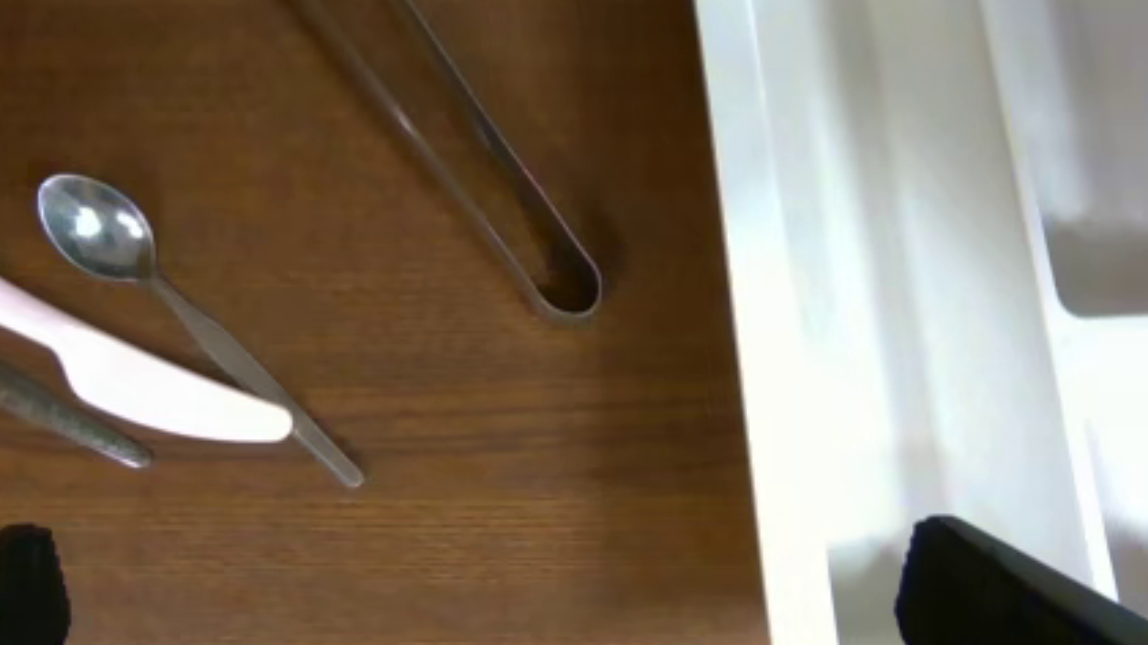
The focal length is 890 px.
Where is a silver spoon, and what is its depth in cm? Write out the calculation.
Pixel: (94, 222)
Endpoints: (47, 179), (355, 486)
Apparent size = sqrt((355 - 47)**2 + (486 - 179)**2) = 435 px
Actual size ~ 13.9 cm
Distance from the camera = focal length * actual size / apparent size = 890 * 13.9 / 435 = 28.4 cm
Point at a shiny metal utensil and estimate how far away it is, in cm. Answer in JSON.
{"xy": [569, 296], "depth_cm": 30.0}
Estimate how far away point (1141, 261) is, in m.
0.303
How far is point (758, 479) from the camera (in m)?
0.240
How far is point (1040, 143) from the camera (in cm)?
31.8
